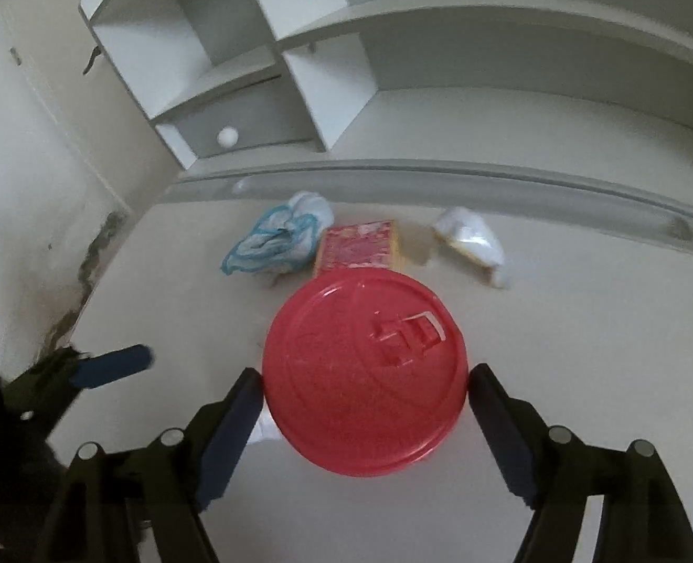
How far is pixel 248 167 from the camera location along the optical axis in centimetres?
32.7

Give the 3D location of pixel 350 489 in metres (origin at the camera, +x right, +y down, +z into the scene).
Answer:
(0.000, 0.097, 0.128)

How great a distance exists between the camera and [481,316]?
0.155 meters

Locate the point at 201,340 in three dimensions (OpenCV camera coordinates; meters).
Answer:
(-0.104, 0.041, 0.211)

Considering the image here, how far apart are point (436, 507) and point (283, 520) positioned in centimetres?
7.6

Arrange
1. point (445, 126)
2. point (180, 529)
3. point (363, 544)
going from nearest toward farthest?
point (180, 529), point (363, 544), point (445, 126)

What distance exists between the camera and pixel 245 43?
341mm

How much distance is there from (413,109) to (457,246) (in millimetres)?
221

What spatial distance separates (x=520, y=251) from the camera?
0.550 ft

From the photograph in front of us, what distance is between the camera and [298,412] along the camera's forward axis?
0.320 ft

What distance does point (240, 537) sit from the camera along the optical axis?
12.5 cm

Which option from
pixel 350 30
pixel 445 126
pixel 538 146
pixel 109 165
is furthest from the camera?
pixel 109 165

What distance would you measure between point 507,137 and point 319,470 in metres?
0.277

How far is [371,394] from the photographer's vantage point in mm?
97

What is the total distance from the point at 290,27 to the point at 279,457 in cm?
31.0

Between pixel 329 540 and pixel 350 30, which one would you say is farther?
pixel 350 30

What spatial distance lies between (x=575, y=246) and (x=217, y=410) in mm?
198

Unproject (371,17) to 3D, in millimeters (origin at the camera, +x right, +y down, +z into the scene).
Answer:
(14, -179, 163)

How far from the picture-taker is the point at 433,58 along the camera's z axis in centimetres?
28.5

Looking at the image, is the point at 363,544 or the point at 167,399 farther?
the point at 167,399

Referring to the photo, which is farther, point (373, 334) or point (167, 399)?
point (167, 399)

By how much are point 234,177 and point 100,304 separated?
223 millimetres

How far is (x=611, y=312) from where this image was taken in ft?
0.418
